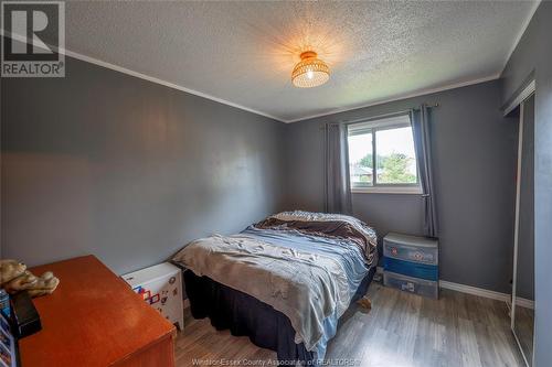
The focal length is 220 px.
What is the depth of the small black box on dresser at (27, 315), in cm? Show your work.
Endpoints: (17, 292), (29, 335)
Physical span ≈ 18.2 cm
Apparent span = √((29 - 17)² + (335 - 292)²) = 45 px
Depth = focal length · physical span / apparent span = 220 · 18.2 / 45 = 89.0 cm
